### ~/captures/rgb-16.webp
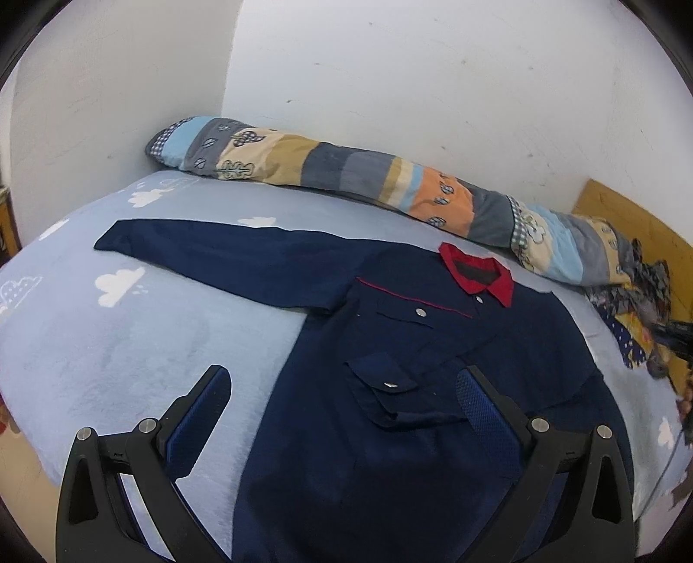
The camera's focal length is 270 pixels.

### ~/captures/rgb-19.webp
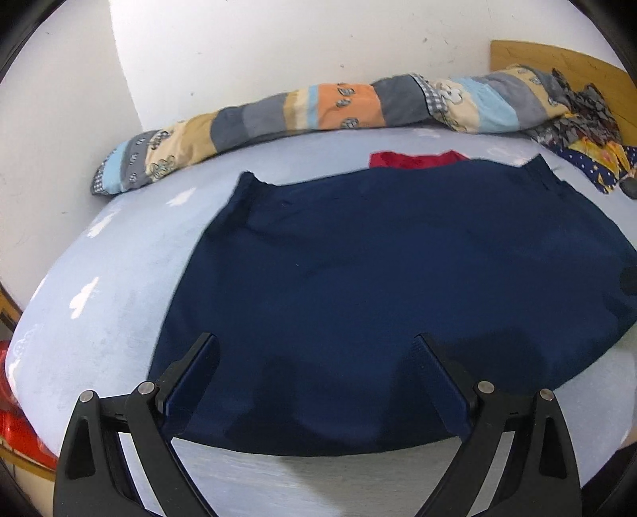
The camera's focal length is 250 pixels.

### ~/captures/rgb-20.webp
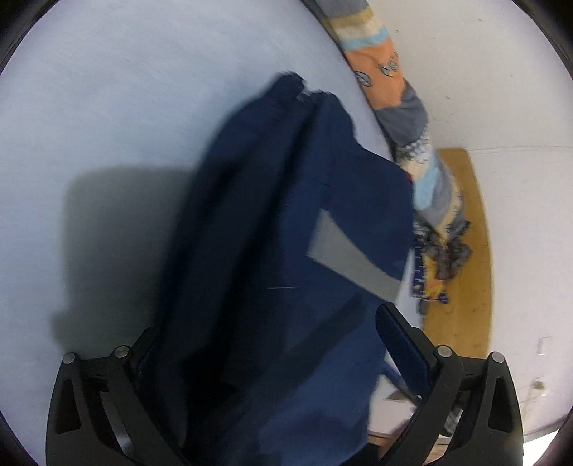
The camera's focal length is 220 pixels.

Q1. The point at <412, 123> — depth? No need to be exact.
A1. 46 cm

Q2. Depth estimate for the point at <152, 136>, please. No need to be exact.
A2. 8 cm

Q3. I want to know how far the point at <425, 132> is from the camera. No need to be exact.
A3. 49 cm

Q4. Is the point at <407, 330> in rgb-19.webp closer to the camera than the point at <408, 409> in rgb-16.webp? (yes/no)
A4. Yes

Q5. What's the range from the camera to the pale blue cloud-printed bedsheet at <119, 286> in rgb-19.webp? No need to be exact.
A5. 27 cm

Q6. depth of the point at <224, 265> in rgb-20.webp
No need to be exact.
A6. 9 cm

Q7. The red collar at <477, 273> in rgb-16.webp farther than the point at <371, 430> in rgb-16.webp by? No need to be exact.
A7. 29 cm

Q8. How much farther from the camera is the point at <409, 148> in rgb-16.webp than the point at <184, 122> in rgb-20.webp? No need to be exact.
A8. 94 cm

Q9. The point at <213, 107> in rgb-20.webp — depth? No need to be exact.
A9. 11 cm

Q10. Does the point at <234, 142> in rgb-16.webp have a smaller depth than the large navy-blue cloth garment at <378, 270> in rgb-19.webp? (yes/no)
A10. No

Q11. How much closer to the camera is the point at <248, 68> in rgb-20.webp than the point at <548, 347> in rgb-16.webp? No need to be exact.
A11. 22 cm

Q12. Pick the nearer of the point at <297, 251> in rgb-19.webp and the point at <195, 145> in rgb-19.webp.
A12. The point at <297, 251> in rgb-19.webp

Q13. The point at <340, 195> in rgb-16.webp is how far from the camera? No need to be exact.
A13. 73 cm

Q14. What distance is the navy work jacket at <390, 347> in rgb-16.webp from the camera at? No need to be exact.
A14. 31 cm

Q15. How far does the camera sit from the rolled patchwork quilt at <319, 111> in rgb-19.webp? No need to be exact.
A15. 54 cm

